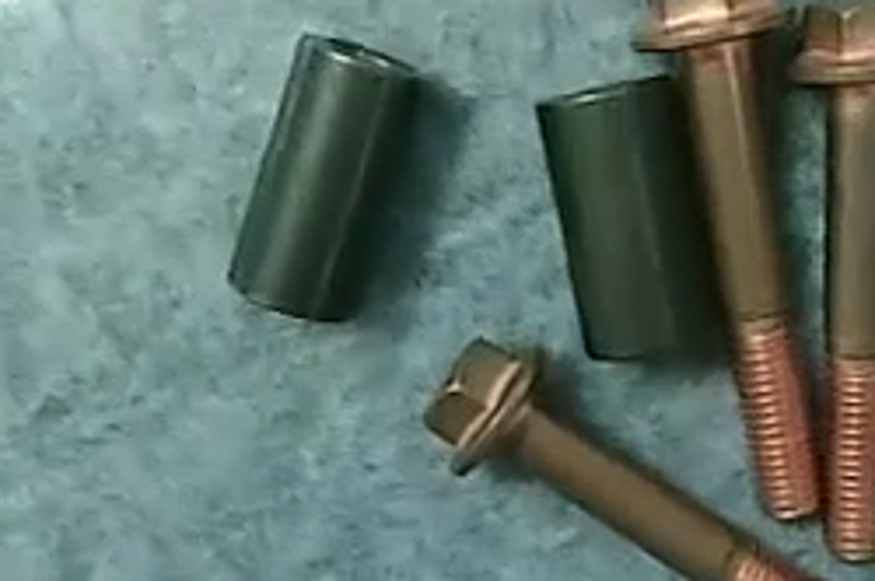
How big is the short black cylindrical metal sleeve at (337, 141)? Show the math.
True size ≈ 3.6 cm
Edge pixels: (286, 314), (366, 46)
Size in the image = √((366 - 286)² + (314 - 46)²) = 280 px
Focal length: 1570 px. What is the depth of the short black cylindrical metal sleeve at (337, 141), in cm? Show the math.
Depth = focal length × true size / size in the image = 1570 × 3.6 / 280 = 20.2 cm
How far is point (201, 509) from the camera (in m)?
0.231
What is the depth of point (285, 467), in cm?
22.9
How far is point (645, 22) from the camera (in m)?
0.200
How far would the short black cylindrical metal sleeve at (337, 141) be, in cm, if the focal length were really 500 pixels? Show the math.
Depth = focal length × true size / size in the image = 500 × 3.6 / 280 = 6.4 cm
